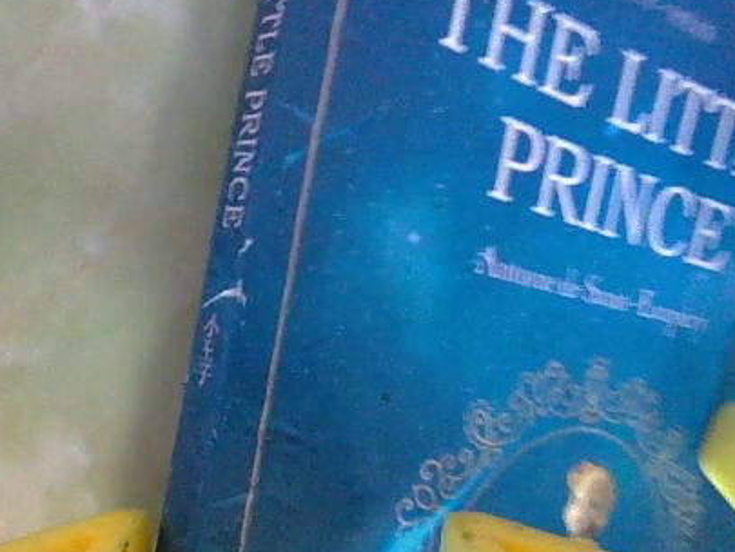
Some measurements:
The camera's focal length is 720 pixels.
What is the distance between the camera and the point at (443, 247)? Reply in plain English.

It's roughly 108 millimetres from the lens.

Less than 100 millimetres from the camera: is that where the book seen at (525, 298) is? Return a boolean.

false

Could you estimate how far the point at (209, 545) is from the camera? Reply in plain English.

90 millimetres from the camera.

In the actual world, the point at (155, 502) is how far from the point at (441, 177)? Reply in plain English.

64 millimetres

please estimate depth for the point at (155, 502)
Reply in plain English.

101 millimetres, roughly.

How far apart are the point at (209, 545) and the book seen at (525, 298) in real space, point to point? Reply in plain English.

My estimate is 62 millimetres.

